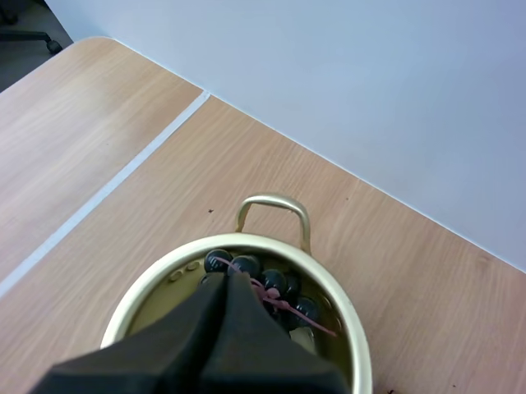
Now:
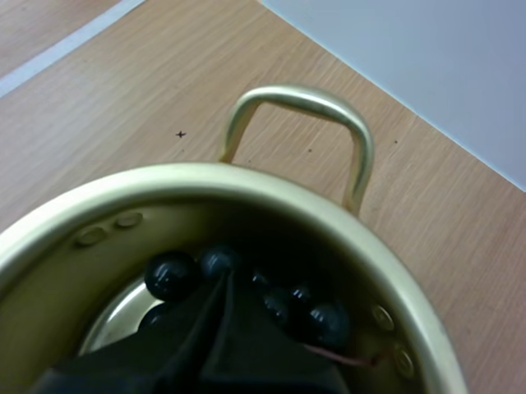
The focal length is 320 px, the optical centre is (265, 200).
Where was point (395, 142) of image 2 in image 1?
[347, 199]
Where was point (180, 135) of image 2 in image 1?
[210, 211]
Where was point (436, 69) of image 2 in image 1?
[370, 146]
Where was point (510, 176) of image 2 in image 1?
[424, 212]
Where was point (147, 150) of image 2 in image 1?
[191, 223]
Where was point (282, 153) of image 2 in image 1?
[274, 215]
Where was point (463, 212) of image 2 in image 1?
[394, 239]
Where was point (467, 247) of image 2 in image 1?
[398, 262]
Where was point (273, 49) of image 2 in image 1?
[262, 148]
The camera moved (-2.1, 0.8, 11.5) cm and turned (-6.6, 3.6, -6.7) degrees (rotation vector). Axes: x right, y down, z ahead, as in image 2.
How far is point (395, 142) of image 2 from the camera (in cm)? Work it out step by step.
Same point in image 1: (347, 199)
Lens distortion: small
Without the rotation = (347, 199) rotated by (6.6, -3.6, 6.7) degrees = (328, 171)
Disparity in x = 328 - 395 = -67 px
Pixels from centre = 328 - 265 = 63 px
Depth = (focal length * move right - pixels from centre * move ahead) / disparity = (320 * (-2.1) - 63 * 11.5) / (-67) = (-672 - 724.5) / (-67) = -1396.5 / (-67) = 20.8 cm
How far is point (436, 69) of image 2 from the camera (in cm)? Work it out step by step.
Same point in image 1: (370, 146)
Lens distortion: small
Without the rotation = (370, 146) rotated by (6.6, -3.6, 6.7) degrees = (358, 120)
Disparity in x = 358 - 436 = -78 px
Pixels from centre = 358 - 265 = 93 px
Depth = (focal length * move right - pixels from centre * move ahead) / disparity = (320 * (-2.1) - 93 * 11.5) / (-78) = (-672 - 1069.5) / (-78) = -1741.5 / (-78) = 22.3 cm
